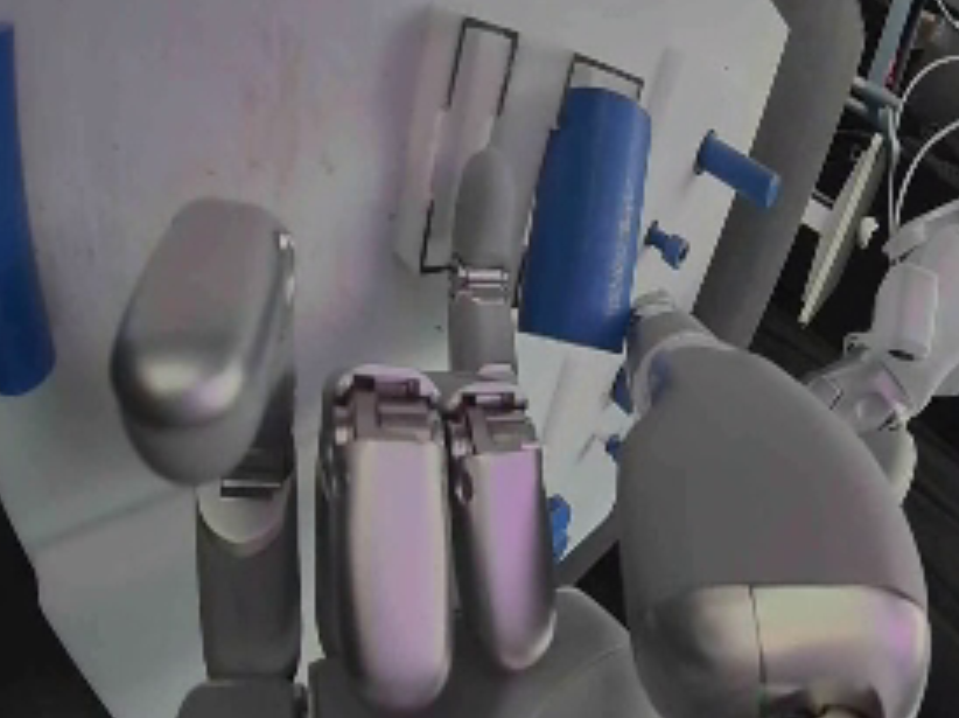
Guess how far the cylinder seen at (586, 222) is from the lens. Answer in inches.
~5.0 in
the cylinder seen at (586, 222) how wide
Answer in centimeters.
~2.9 cm
